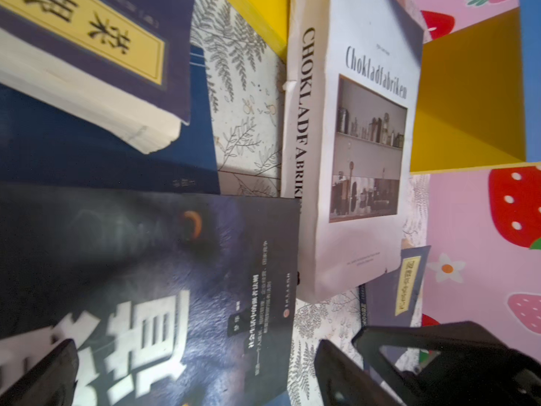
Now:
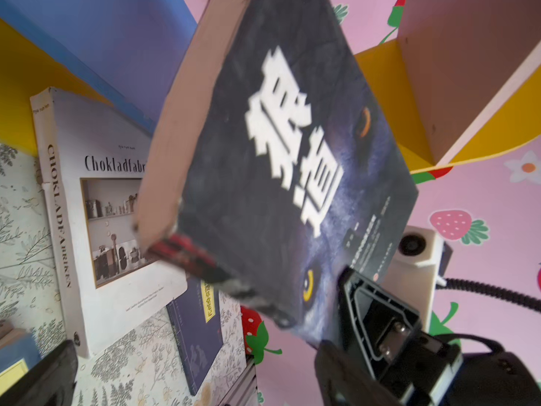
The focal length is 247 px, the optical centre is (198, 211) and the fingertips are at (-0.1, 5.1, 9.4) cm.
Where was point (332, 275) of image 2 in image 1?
out of view
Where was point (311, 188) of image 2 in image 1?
out of view
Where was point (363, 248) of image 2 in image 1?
out of view
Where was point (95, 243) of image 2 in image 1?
[337, 165]
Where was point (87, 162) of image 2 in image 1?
[348, 55]
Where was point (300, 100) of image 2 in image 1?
out of view
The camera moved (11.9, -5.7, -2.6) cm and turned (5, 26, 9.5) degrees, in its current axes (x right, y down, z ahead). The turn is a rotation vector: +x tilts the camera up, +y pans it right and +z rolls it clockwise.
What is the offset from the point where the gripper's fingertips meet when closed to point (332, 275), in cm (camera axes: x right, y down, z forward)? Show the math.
Match in image 1: out of view, so can't triangulate
Depth ≈ 16.5 cm
Right of the camera ≈ 9.0 cm
Down from the camera ≈ 4.0 cm
Offset = (right, down, depth) − fingertips = (9.0, 4.0, 16.5) − (-0.1, 5.1, 9.4) = (9.1, -1.1, 7.1) cm
Between the fingers? no
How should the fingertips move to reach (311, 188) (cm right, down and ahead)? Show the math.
Match in image 1: out of view, so can't triangulate
Depth ≈ 13.4 cm
Right of the camera = (x − centre x) × depth ÷ focal length = (311 − 198) × 13.4 ÷ 247 = 6.1 cm
Down from the camera = (y − centre y) × depth ÷ focal length = (188 − 211) × 13.4 ÷ 247 = -1.2 cm
Offset = (right, down, depth) − fingertips = (6.1, -1.2, 13.4) − (-0.1, 5.1, 9.4) = (6.2, -6.3, 4.0) cm
Between the fingers? no
